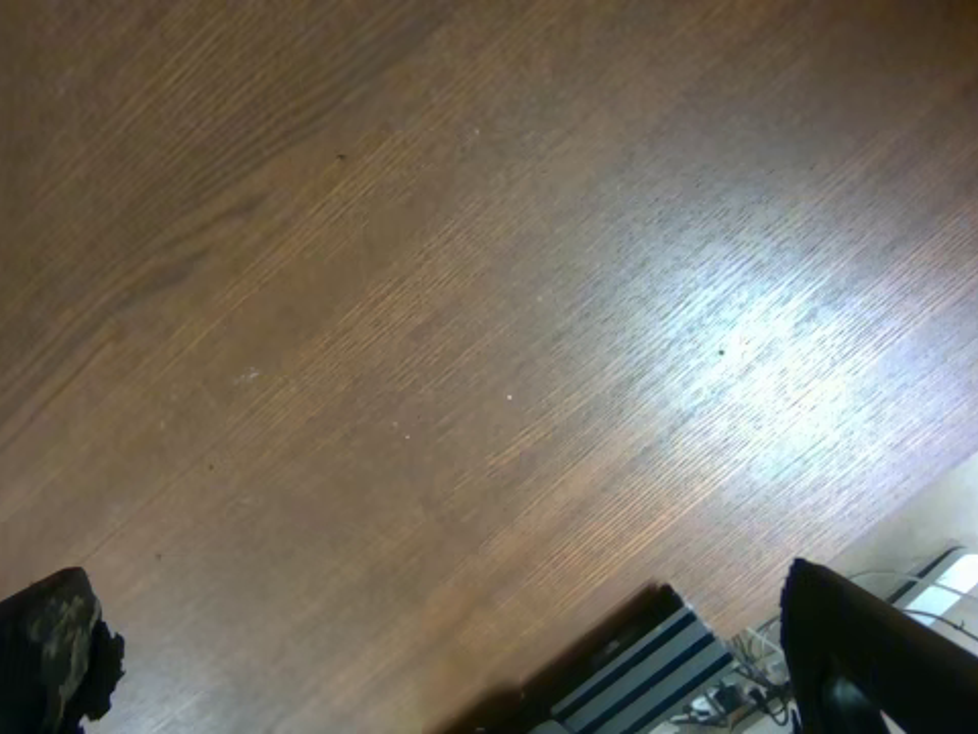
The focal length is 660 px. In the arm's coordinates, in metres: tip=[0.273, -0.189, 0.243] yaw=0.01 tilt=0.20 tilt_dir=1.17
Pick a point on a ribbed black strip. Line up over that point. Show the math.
Ribbed black strip: at (677, 628)
Going straight down, the gripper lands at: (379, 312)
Offset right in the picture ≈ 0.175 m
Offset up in the picture ≈ -0.191 m
Picture right, in the arm's axes = (cos(yaw), sin(yaw)) = (cos(0.01), sin(0.01)) = (1.000, 0.010)
Picture up, in the arm's axes = (-sin(yaw), cos(yaw)) = (-0.010, 1.000)
Move = offset right · picture right + offset up · picture up = 0.175 · (1.000, 0.010) + (-0.191) · (-0.010, 1.000) = (0.177, -0.189) m
Target = tip + move = (0.273, -0.189) + (0.177, -0.189) = (0.450, -0.378) m
Distance to move = √(0.177² + (-0.189)²) = 0.259 m
Already lined up (within 0.02 m)? 0.259 ≥ 0.02, so no
